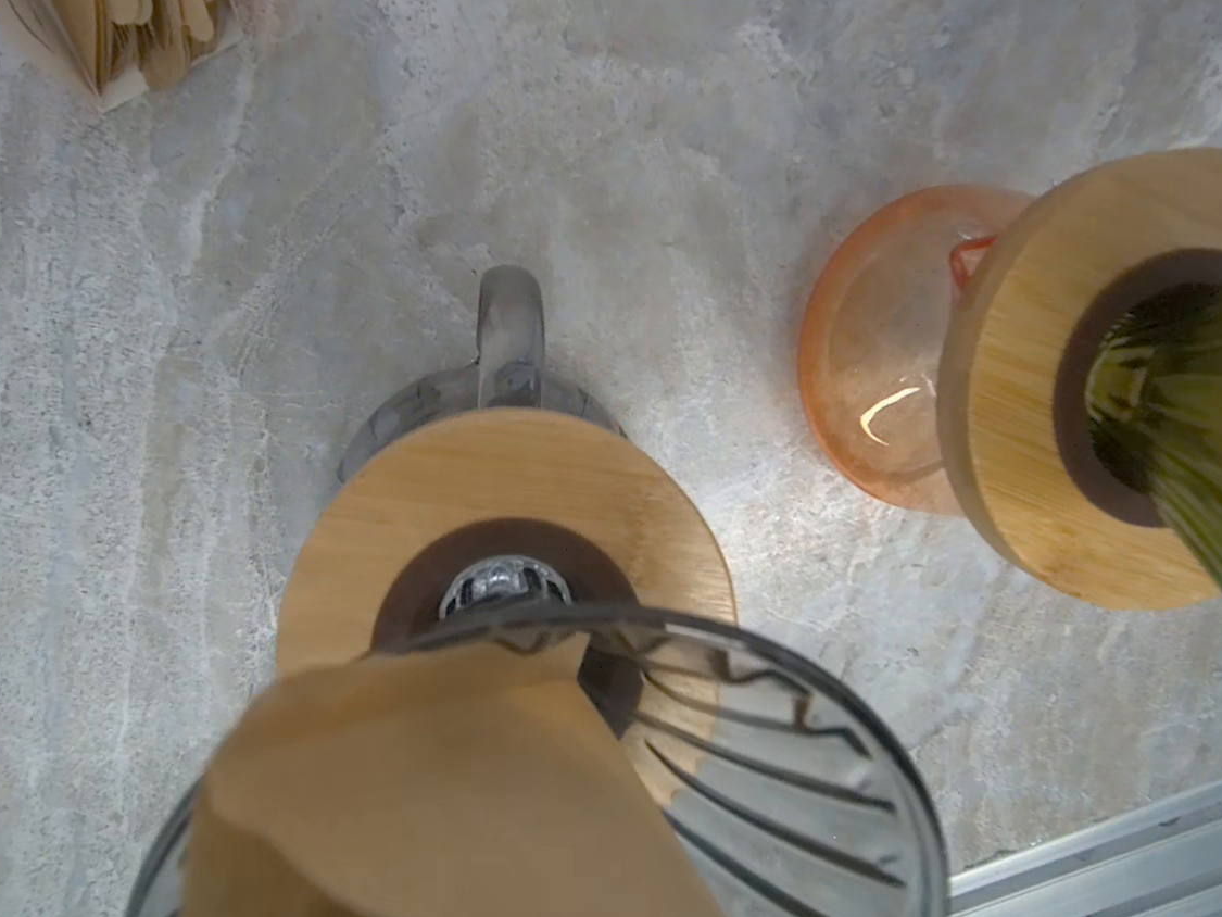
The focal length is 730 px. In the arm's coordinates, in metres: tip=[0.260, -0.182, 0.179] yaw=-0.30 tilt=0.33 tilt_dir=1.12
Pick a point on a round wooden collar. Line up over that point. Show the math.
Round wooden collar: at (487, 465)
Going straight down, the gripper lands at: (501, 608)
Error right in the image ≈ -0.003 m
Error up in the image ≈ 0.029 m
Image right, in the arm's axes = (cos(yaw), sin(yaw)) = (cos(-0.30), sin(-0.30)) = (0.955, -0.296)
Image up, in the arm's axes = (-sin(yaw), cos(yaw)) = (0.296, 0.955)
Move = error right × image right + error up × image up = -0.003 × (0.955, -0.296) + 0.029 × (0.296, 0.955) = (0.006, 0.029) m
Target = tip + move = (0.260, -0.182) + (0.006, 0.029) = (0.266, -0.153) m
Distance to move = √(0.006² + 0.029²) = 0.030 m
Lined up before moving (within 0.02 m)? 0.030 ≥ 0.02, so no
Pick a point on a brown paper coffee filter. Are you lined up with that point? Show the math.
Brown paper coffee filter: at (465, 823)
Going straight down, the gripper lands at: (501, 608)
Error right in the image ≈ -0.007 m
Error up in the image ≈ 0.015 m (measured in the arm's xy plane; from this camera angle, the point appears below the landing spot)
Image right, in the arm's axes = (cos(yaw), sin(yaw)) = (cos(-0.30), sin(-0.30)) = (0.955, -0.296)
Image up, in the arm's axes = (-sin(yaw), cos(yaw)) = (0.296, 0.955)
Move = error right × image right + error up × image up = -0.007 × (0.955, -0.296) + 0.015 × (0.296, 0.955) = (-0.002, 0.016) m
Target = tip + move = (0.260, -0.182) + (-0.002, 0.016) = (0.258, -0.166) m
Distance to move = √((-0.002)² + 0.016²) = 0.016 m
Lined up (within 0.02 m)? 0.016 < 0.02, so yes
